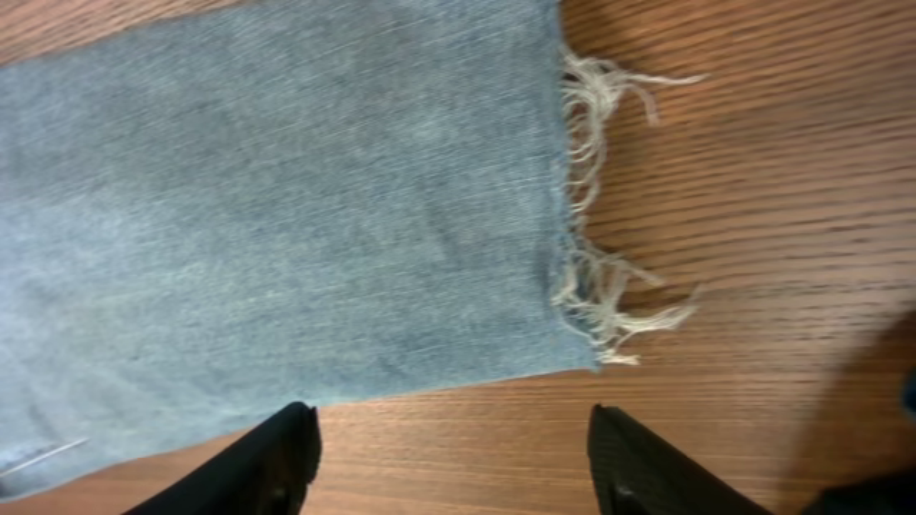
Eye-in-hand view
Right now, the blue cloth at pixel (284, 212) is 10 centimetres from the gripper tips.
